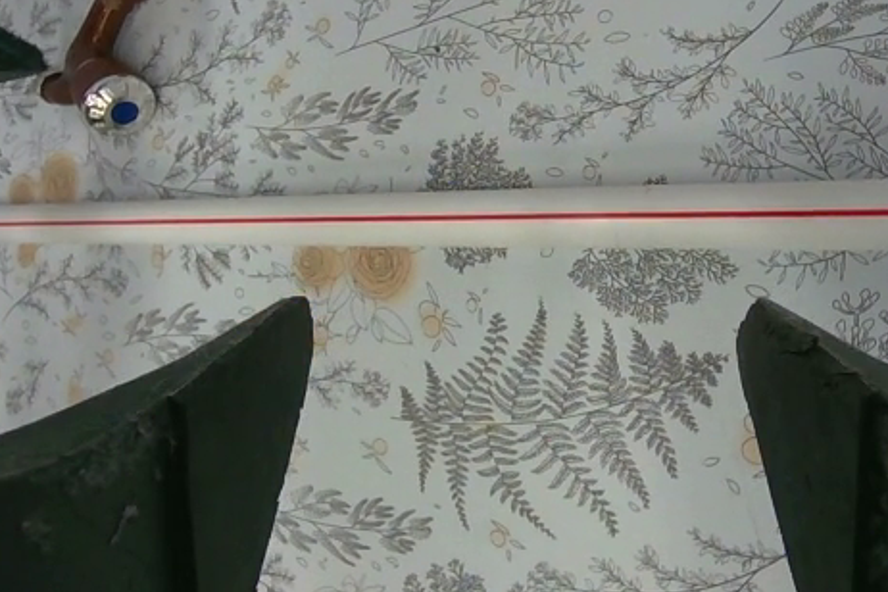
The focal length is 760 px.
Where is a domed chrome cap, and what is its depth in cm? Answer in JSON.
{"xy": [120, 106], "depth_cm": 42.3}
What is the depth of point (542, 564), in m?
0.325
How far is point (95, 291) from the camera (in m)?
0.461
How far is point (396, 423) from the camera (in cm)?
36.0
